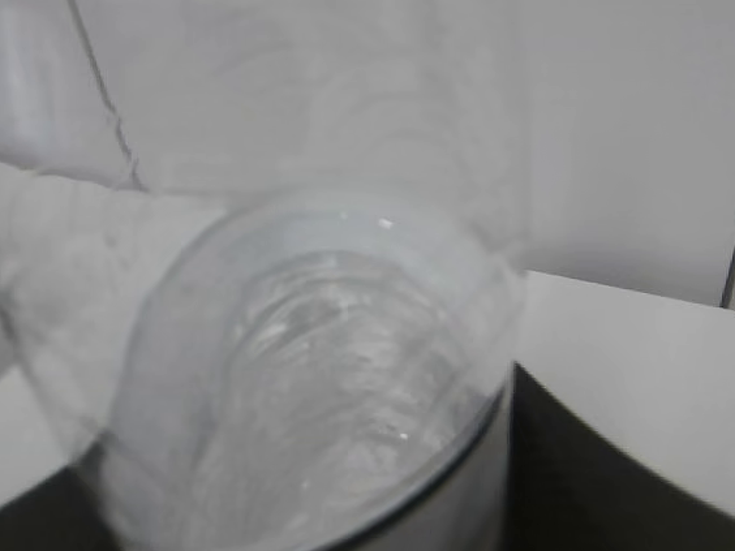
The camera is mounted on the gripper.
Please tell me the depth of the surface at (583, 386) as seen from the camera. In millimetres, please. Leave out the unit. 300
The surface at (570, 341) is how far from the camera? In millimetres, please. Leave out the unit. 321
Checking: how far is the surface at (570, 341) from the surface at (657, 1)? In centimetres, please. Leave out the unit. 15.8
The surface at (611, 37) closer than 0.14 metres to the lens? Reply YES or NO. NO
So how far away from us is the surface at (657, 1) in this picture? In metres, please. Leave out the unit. 0.267
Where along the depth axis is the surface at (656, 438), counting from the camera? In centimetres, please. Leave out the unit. 27.3
